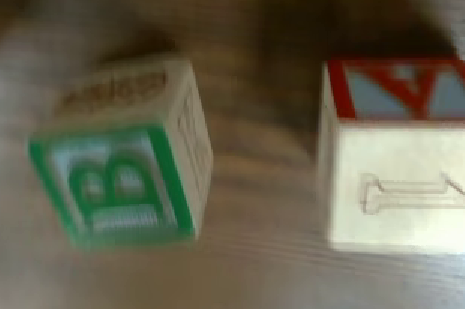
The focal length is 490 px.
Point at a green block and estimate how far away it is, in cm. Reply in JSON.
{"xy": [107, 168], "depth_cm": 9.8}
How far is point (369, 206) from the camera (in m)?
0.096
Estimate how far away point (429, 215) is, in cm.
9.6
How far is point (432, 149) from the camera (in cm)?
8.8
